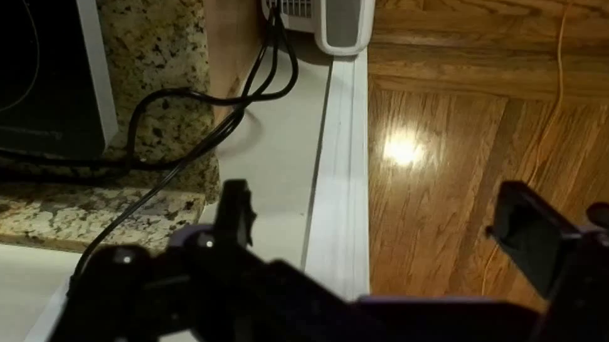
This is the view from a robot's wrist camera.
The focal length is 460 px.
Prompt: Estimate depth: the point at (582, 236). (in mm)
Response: The camera is 126 millimeters from the point at (582, 236).

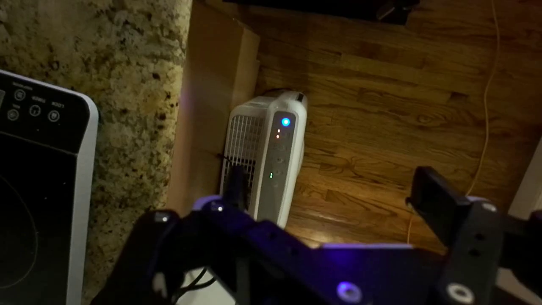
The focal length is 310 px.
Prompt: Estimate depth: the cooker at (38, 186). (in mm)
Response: The camera is 383 millimeters from the cooker at (38, 186).

